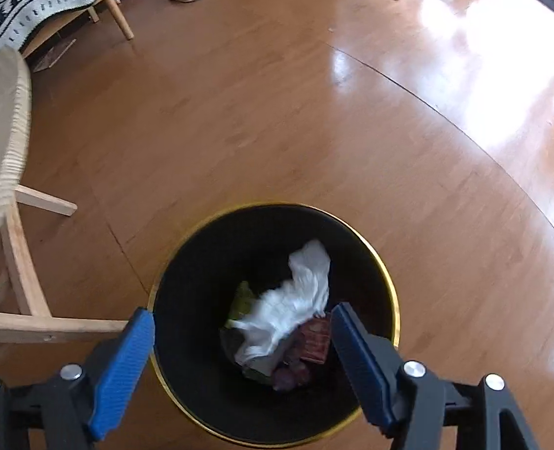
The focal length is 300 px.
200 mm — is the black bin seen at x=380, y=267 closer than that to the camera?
no
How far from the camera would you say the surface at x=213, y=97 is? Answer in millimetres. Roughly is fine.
758 mm
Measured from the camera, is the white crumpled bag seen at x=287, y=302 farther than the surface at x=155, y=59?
no
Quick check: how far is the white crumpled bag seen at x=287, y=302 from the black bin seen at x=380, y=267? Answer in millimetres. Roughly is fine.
115 mm
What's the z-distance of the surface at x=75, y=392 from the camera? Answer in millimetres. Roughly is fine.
57 mm
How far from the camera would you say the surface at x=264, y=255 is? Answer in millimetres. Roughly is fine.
427 mm
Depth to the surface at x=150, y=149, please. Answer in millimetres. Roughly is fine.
711 mm
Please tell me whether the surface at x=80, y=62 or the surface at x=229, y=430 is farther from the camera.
the surface at x=80, y=62
